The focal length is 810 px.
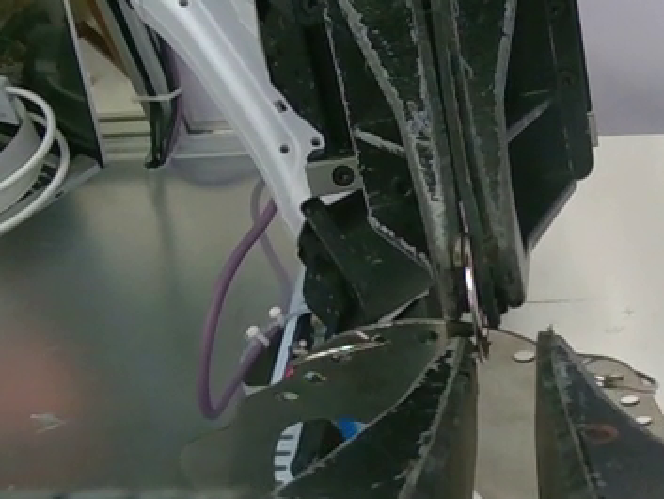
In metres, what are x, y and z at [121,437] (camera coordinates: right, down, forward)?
(-0.135, 0.125, 0.580)

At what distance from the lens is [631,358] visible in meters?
0.527

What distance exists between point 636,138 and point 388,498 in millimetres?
690

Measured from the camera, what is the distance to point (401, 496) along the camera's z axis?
79mm

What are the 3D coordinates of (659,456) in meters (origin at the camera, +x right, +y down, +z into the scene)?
(0.036, 0.023, 0.084)

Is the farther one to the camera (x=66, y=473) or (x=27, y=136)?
(x=27, y=136)

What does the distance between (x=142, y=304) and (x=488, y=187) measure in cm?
53.8

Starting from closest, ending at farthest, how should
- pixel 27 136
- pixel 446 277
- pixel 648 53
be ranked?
pixel 446 277 < pixel 648 53 < pixel 27 136

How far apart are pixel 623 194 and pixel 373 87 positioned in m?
0.512

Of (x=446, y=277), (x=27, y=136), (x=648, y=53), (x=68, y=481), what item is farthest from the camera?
(x=27, y=136)

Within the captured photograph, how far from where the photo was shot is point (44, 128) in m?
0.792

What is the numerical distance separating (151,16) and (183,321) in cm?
23.4

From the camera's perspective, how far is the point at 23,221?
788 millimetres

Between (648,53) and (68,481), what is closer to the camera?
(68,481)

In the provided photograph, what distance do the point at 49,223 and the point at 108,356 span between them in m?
0.192

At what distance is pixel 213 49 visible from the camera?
49.7 centimetres

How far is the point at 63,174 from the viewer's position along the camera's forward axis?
773 millimetres

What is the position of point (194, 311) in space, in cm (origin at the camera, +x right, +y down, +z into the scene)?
(-10.0, 4.7, 65.6)

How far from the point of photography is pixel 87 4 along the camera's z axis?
2.485 ft

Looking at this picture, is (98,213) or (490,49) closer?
(490,49)

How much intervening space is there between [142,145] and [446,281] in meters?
0.698

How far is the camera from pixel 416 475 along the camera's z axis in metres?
0.084

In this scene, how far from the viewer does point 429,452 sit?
0.091 m
